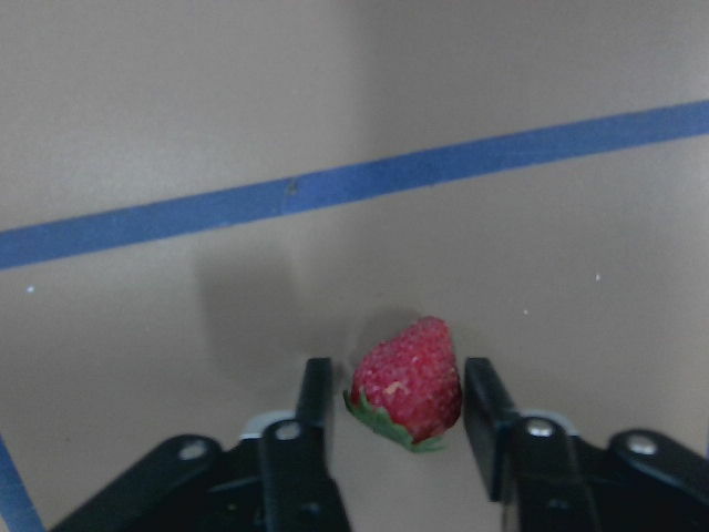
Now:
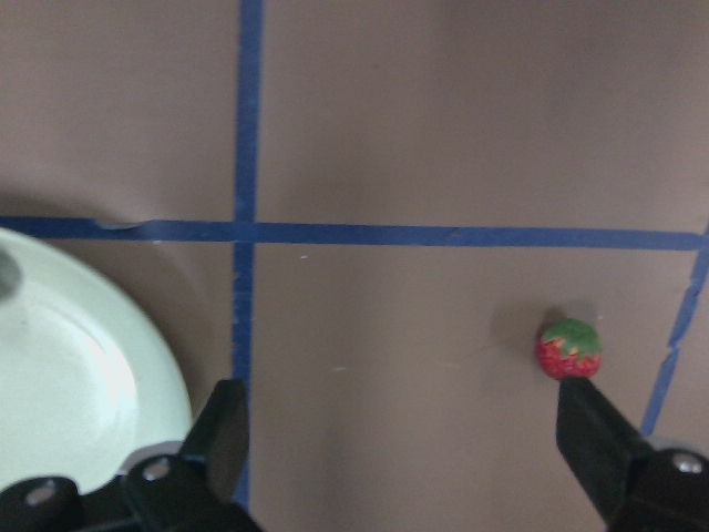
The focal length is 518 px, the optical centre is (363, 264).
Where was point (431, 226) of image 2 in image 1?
[245, 184]
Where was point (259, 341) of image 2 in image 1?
[14, 445]
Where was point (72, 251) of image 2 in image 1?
out of view
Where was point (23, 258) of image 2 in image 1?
out of view
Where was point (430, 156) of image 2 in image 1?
[197, 54]
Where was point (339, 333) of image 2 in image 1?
[148, 401]
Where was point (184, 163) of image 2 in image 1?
out of view
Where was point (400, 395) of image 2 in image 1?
hidden
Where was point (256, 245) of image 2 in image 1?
out of view
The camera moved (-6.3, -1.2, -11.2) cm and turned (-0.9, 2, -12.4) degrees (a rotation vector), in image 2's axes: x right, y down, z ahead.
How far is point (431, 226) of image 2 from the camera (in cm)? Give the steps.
In image 1: (245, 184)
Lens distortion: small
Corrected for the turn = (245, 184) rotated by (0.9, -2, 12.4) degrees = (247, 149)
Shift in x = 247 − 431 = -184 px
Pixels from centre = 247 − 363 = -116 px
Depth = (focal length × move right − pixels from centre × move ahead) ÷ shift = (518 × (-6.3) − (-116) × (-11.2)) ÷ (-184) = (-3263.4 − 1299.2) ÷ (-184) = -4562.6 ÷ (-184) = 24.8 cm
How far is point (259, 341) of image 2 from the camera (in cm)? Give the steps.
In image 1: (14, 445)
Lens distortion: small
Corrected for the turn = (14, 445) rotated by (0.9, -2, 12.4) degrees = (-42, 358)
Shift in x = -42 − 259 = -301 px
Pixels from centre = -42 − 363 = -405 px
Depth = (focal length × move right − pixels from centre × move ahead) ÷ shift = (518 × (-6.3) − (-405) × (-11.2)) ÷ (-301) = (-3263.4 − 4536) ÷ (-301) = -7799.4 ÷ (-301) = 25.9 cm
